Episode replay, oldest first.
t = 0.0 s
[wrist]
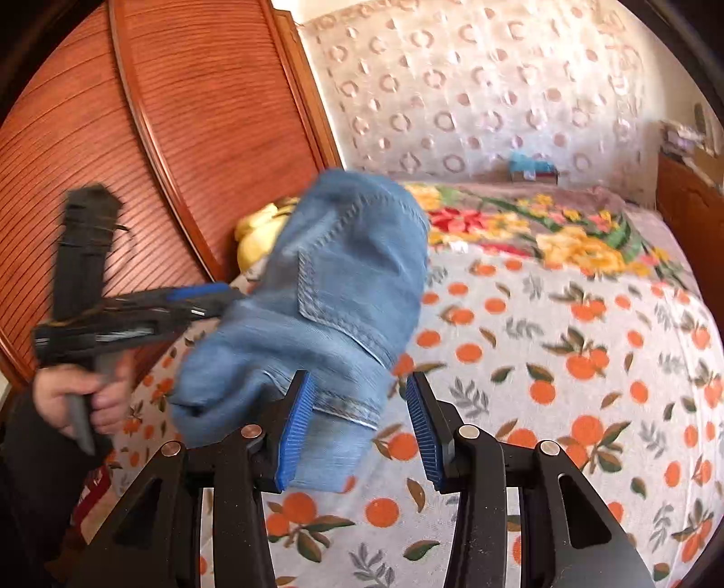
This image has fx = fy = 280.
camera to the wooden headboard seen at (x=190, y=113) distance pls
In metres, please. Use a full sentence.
In this image, the depth of the wooden headboard seen at (x=190, y=113) is roughly 0.604 meters.
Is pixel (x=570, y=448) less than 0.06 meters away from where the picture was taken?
no
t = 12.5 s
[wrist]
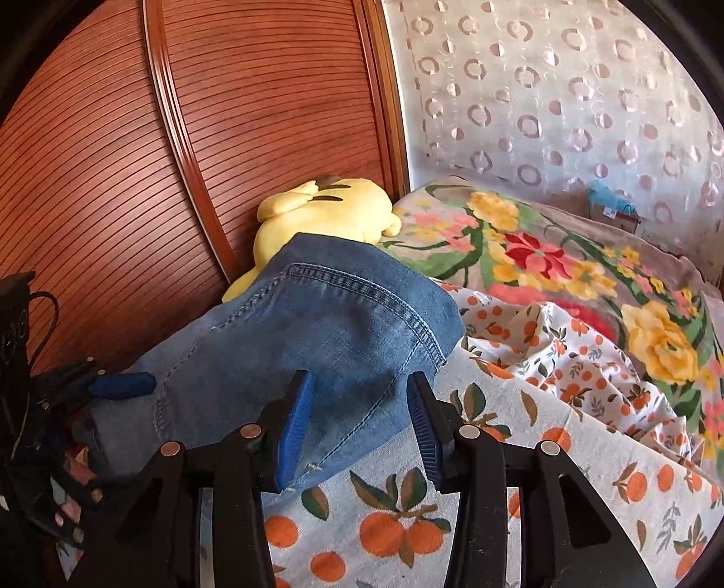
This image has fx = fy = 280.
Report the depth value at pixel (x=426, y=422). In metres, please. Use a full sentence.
Relative to the camera, pixel (x=426, y=422) sits at a depth of 0.087 meters.
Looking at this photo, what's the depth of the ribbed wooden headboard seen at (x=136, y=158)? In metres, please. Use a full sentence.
From where the picture was taken, the ribbed wooden headboard seen at (x=136, y=158) is about 0.407 meters away.
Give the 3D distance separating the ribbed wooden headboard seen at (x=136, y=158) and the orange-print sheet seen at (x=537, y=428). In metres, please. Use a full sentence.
As the crow flies, the ribbed wooden headboard seen at (x=136, y=158) to the orange-print sheet seen at (x=537, y=428) is 0.757 meters.
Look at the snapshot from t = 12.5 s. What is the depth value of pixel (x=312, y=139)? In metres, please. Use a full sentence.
The camera sees pixel (x=312, y=139) at a depth of 0.698 meters.
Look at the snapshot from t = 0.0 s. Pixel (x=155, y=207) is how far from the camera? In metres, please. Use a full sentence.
From where the picture was taken, pixel (x=155, y=207) is about 0.637 meters away.
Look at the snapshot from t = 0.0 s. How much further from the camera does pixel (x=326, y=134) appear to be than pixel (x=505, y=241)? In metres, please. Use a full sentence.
The extra depth of pixel (x=326, y=134) over pixel (x=505, y=241) is 1.068 meters.
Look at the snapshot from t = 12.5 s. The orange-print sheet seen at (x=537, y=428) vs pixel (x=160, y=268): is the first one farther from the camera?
no
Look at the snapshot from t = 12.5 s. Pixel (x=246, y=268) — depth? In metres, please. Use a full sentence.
In camera coordinates, pixel (x=246, y=268) has a depth of 0.710 meters.
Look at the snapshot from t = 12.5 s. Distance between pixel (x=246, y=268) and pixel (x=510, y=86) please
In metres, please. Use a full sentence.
The real-world distance between pixel (x=246, y=268) and pixel (x=510, y=86) is approximately 1.616 meters.
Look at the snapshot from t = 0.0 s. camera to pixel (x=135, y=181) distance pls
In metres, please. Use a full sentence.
The distance from the camera to pixel (x=135, y=181) is 0.555 meters.
